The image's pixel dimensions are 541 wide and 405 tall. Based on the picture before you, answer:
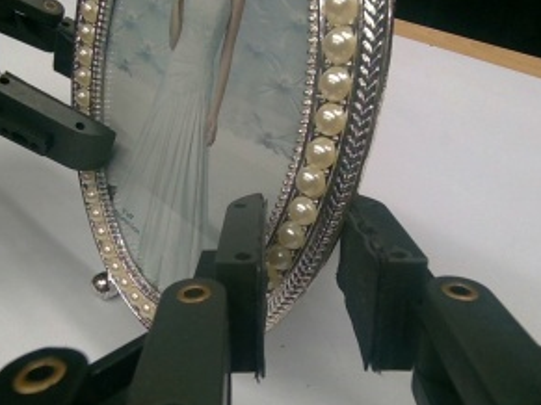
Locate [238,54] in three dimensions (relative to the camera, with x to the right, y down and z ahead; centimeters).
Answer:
(-0.8, -4.0, 10.8)

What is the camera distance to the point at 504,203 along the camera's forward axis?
231mm

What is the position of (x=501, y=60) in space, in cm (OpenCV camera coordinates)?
(22.8, -14.1, 39.8)

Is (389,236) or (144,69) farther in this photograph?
(144,69)

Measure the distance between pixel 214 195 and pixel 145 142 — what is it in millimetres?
44

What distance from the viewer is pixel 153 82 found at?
0.143 metres

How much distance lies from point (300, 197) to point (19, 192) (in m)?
0.204

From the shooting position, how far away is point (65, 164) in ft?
0.491

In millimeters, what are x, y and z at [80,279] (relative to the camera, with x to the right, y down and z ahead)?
(-88, 36, 186)

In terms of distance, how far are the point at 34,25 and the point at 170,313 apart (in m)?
0.179

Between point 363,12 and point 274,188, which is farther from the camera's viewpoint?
point 274,188

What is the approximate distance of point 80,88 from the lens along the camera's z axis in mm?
163

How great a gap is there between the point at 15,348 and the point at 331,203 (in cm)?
15.0

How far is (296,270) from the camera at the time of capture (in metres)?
0.093

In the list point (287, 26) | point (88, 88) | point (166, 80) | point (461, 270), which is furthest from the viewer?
point (461, 270)

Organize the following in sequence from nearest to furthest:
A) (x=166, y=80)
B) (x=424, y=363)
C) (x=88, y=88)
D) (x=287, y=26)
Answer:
(x=424, y=363)
(x=287, y=26)
(x=166, y=80)
(x=88, y=88)

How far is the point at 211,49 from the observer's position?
0.384ft

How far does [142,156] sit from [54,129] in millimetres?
31

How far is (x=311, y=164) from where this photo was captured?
8.7 centimetres

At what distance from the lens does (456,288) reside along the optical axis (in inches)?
2.72

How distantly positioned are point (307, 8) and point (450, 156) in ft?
0.670

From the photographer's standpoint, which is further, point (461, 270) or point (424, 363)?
point (461, 270)

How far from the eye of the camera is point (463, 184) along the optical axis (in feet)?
0.792
